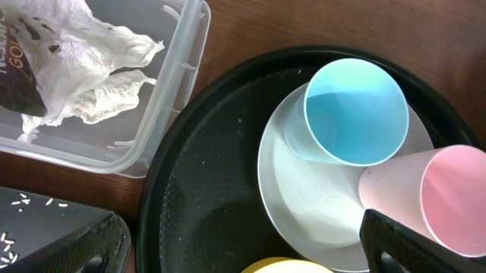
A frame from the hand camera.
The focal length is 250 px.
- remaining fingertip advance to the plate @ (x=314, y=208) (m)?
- Looks like 0.117 m.
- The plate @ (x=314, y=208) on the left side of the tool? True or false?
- False
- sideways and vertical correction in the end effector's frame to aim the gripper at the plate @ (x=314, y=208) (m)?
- You'd move 0.071 m to the right and 0.099 m down.
